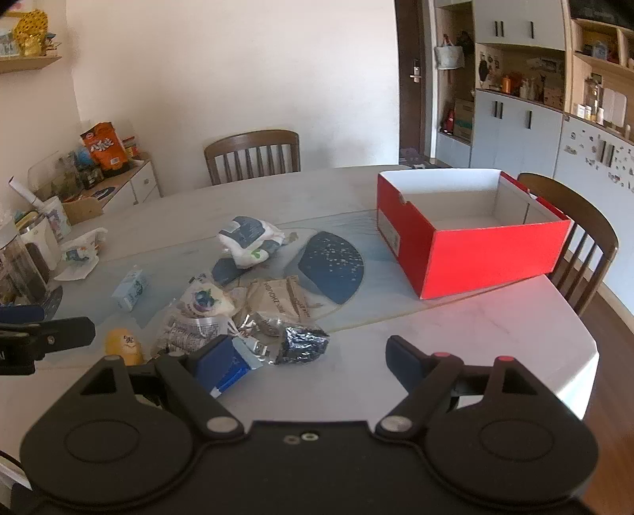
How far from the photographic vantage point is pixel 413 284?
39.6cm

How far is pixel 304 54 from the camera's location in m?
1.108

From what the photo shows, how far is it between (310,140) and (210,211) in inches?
35.98

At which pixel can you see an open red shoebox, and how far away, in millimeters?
[472,234], 316 millimeters

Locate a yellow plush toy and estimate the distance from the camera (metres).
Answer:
(124, 345), 0.292 metres

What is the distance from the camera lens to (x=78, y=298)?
0.440 m

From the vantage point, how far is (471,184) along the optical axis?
501mm

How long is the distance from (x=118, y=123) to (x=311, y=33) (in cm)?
101.6

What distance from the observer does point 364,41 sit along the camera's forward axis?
42.88 inches

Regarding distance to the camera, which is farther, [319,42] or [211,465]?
[319,42]

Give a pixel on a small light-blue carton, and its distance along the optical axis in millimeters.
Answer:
(131, 289), 408 millimeters

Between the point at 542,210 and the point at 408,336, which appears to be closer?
the point at 408,336

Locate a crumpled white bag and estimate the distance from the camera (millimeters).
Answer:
(248, 240), 462 millimeters

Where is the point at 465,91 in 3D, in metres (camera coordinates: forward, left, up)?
(2.282, -1.567, 1.822)

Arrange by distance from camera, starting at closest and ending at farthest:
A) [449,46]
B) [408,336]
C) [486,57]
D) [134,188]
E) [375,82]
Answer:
[408,336] < [134,188] < [375,82] < [486,57] < [449,46]

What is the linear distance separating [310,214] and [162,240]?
1.056 feet

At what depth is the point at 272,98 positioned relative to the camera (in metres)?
1.218

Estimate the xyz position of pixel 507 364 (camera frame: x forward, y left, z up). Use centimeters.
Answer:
(7.4, -6.1, -2.9)

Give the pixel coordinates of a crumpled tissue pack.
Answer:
(81, 252)

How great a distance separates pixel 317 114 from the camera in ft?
4.277

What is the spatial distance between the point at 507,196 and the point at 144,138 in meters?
1.479

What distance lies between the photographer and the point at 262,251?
44.8cm
